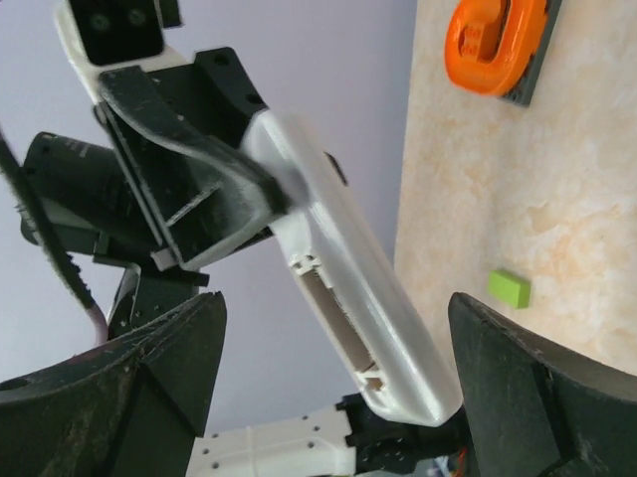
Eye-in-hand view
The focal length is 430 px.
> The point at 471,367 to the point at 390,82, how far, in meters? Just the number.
0.658
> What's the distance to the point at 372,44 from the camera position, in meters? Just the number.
0.684
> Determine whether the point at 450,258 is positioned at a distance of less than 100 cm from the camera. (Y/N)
Y.
